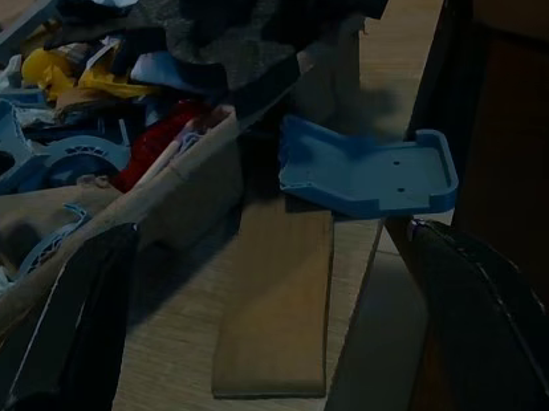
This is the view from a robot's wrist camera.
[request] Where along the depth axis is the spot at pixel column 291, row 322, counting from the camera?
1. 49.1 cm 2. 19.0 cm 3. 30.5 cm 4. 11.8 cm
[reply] 2
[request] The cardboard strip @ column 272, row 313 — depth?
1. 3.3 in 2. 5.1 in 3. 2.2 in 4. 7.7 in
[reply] 4
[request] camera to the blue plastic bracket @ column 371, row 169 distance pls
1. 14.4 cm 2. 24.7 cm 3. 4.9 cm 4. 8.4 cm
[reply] 2
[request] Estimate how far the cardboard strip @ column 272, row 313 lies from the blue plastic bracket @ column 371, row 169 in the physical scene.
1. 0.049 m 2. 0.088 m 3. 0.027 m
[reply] 2
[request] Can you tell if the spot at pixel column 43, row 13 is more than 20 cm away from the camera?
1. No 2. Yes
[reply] 2
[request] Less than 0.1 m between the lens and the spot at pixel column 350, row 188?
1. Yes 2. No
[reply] 2
